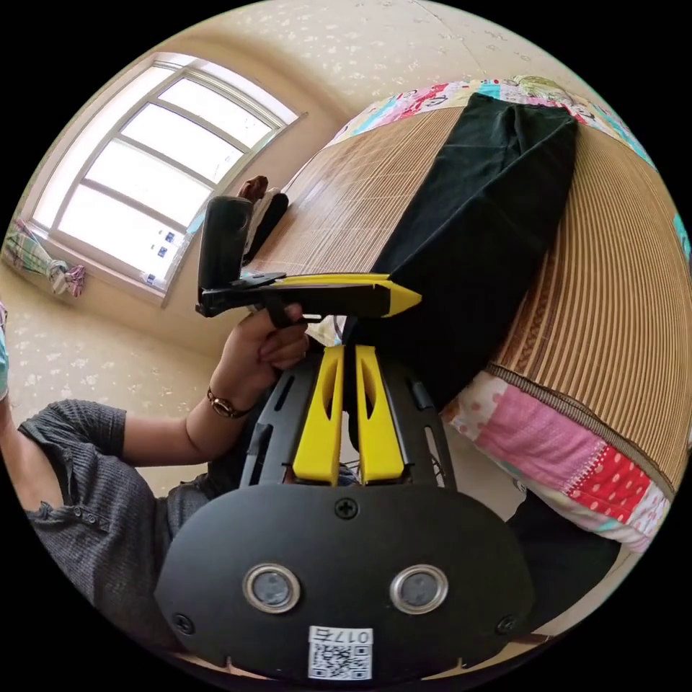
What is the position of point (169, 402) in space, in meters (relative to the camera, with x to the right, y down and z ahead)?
(-0.920, 0.251, 0.804)

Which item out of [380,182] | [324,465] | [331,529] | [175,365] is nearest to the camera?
[331,529]

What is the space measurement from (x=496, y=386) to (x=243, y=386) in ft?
0.792

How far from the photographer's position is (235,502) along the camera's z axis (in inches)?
1.69

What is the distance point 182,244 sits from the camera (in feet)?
3.479

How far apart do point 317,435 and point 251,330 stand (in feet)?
0.402

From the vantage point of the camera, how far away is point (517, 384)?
5.03 inches

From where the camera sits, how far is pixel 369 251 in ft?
0.932

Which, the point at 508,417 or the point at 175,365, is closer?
the point at 508,417

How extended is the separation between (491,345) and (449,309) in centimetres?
5.2

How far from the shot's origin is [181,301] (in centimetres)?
119.3

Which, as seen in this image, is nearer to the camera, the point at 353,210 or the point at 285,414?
the point at 285,414

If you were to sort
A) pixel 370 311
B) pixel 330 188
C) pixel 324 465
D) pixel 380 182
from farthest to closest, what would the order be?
pixel 330 188, pixel 380 182, pixel 370 311, pixel 324 465

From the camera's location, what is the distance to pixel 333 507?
0.145 feet

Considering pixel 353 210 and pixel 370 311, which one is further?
pixel 353 210

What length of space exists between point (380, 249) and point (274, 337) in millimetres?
205

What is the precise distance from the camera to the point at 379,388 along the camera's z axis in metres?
0.090

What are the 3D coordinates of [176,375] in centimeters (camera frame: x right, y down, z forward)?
(-107.8, 13.6, 101.8)

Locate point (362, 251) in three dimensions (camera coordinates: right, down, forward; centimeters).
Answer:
(2.7, -16.2, 29.4)

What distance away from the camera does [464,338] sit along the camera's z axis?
0.143m

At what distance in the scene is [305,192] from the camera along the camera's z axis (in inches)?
24.60
